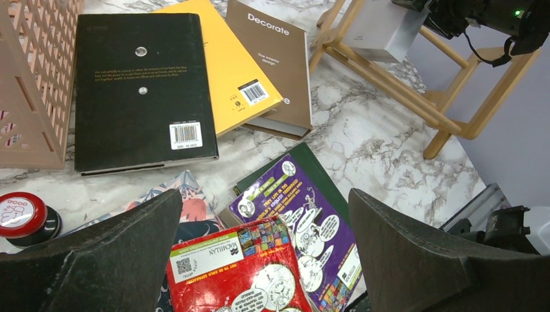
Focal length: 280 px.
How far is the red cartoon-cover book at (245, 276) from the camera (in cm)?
27.1
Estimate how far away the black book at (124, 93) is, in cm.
31.8
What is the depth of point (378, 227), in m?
0.106
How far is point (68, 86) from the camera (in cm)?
31.7
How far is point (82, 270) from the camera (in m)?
0.072
